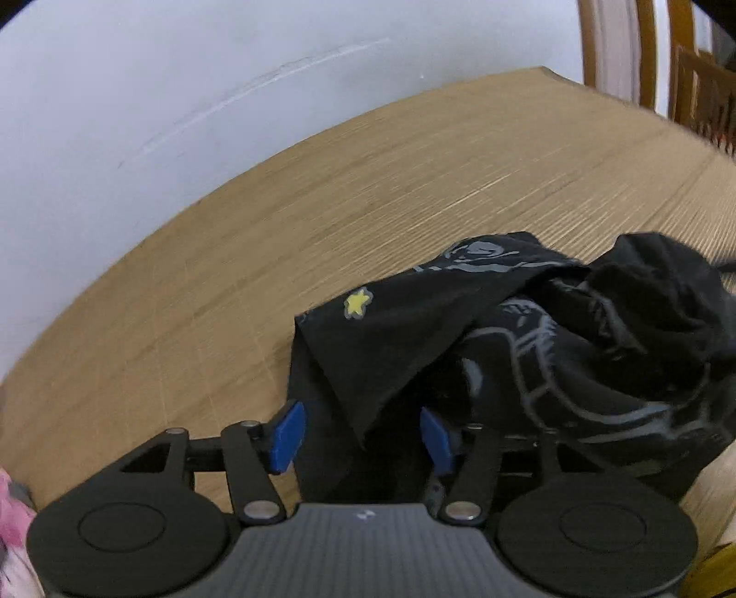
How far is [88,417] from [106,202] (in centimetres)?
38.4

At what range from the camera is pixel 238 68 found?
44.4 cm

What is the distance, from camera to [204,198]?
499 millimetres

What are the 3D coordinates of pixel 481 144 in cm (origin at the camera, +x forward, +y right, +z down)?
(38.2, 15.1, -22.7)

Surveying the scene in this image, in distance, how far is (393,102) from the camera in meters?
0.556

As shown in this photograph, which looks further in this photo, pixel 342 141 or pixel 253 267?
pixel 342 141

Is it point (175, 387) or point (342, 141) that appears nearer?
point (175, 387)

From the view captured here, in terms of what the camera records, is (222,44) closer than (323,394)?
No

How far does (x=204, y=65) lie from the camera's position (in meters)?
0.406

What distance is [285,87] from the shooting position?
1.660 ft

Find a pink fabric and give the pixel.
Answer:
(11, 520)

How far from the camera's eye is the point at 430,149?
400 millimetres

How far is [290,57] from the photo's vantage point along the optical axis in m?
0.474

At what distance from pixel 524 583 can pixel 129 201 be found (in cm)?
66.8

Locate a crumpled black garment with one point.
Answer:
(528, 331)

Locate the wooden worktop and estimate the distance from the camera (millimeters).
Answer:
[321,221], 355 millimeters

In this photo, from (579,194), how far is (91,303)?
686 mm

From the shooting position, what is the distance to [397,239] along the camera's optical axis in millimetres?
305

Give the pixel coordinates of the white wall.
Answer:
(137, 92)

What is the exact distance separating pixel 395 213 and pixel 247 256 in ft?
0.538

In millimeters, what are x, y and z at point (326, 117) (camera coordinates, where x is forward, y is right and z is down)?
(576, -73, -391)
